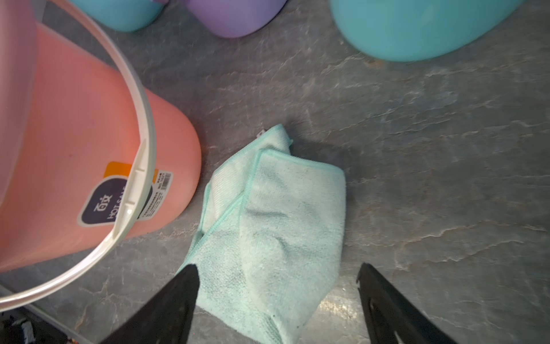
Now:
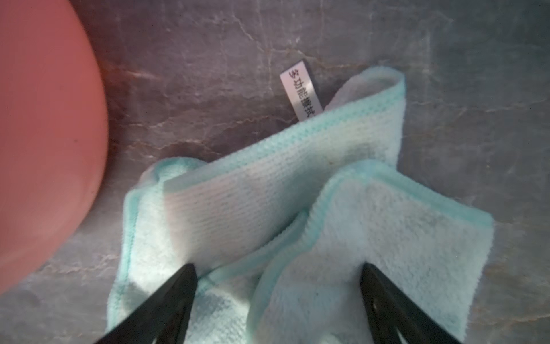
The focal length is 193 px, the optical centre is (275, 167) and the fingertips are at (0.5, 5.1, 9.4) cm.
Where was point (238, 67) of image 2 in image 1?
[243, 137]
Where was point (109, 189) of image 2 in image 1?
[198, 192]
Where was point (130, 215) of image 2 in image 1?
[204, 198]
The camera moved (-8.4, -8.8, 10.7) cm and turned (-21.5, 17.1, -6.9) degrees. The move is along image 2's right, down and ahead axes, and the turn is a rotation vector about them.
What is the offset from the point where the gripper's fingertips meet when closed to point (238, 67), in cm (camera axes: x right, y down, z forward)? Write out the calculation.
Same point in image 1: (243, 137)
Lens distortion: small
Corrected for the turn = (243, 137) rotated by (21.5, -17.1, 6.9) degrees = (178, 36)
Disparity in x = 178 - 238 = -60 px
Pixels from centre = 178 - 275 = -97 px
Depth = (focal length * move right - pixels from centre * move ahead) / disparity = (193 * (-8.4) - (-97) * 10.7) / (-60) = (-1621.2 - (-1037.9)) / (-60) = -583.3 / (-60) = 9.7 cm
Right of the camera ≈ -1.9 cm
Down from the camera ≈ -4.7 cm
From the fingertips = (right, down, depth) - fingertips = (-1.9, -4.7, 9.7) - (0.5, 5.1, 9.4) = (-2.4, -9.8, 0.3) cm
Between the fingers? no
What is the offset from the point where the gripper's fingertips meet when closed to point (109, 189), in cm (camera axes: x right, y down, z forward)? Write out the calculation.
Same point in image 1: (198, 192)
Lens distortion: small
Corrected for the turn = (198, 192) rotated by (21.5, -17.1, 6.9) degrees = (116, 100)
Disparity in y = 100 - 189 = -89 px
Pixels from centre = 100 - 167 = -67 px
Depth = (focal length * move down - pixels from centre * move ahead) / disparity = (193 * (-8.8) - (-67) * 10.7) / (-89) = (-1698.4 - (-716.9)) / (-89) = -981.5 / (-89) = 11.0 cm
Right of the camera ≈ -9.5 cm
Down from the camera ≈ 1.1 cm
From the fingertips = (right, down, depth) - fingertips = (-9.5, 1.1, 11.0) - (0.5, 5.1, 9.4) = (-10.0, -4.0, 1.6) cm
Between the fingers? no
